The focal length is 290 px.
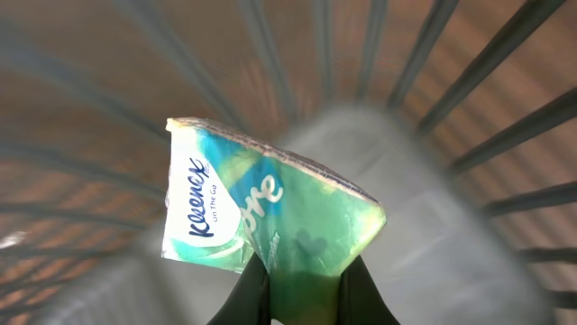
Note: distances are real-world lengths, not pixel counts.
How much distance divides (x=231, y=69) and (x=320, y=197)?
9.5 cm

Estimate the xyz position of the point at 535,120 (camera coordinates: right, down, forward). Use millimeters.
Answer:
(108, -19, 127)

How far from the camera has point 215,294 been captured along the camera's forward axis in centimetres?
22.4

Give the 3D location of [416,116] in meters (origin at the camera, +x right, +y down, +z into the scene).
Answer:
(0.089, -0.033, 0.206)

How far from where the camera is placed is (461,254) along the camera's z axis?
0.207 metres

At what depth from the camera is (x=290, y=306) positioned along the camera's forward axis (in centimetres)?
7.5

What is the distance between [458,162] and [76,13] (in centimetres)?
21.1

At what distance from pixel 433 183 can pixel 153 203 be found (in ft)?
0.668

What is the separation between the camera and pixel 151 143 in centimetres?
15.4

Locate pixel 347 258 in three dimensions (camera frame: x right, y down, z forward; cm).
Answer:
(1.4, 2.4, 7.3)

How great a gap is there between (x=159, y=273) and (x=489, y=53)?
258mm

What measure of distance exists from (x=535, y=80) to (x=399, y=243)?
135mm

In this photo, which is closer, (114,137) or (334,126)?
(114,137)

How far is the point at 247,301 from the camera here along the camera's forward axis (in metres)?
0.063

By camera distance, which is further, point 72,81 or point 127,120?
point 127,120

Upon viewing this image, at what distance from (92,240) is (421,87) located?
0.784 ft

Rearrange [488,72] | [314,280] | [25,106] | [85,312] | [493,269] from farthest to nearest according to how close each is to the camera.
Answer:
[85,312], [493,269], [488,72], [25,106], [314,280]

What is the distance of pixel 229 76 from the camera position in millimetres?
147

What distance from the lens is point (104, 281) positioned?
235 mm

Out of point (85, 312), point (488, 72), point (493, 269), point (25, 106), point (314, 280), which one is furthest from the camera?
point (85, 312)

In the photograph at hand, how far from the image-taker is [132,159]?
0.157m

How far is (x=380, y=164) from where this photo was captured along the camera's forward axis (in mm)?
228

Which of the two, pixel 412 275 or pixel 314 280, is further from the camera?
pixel 412 275
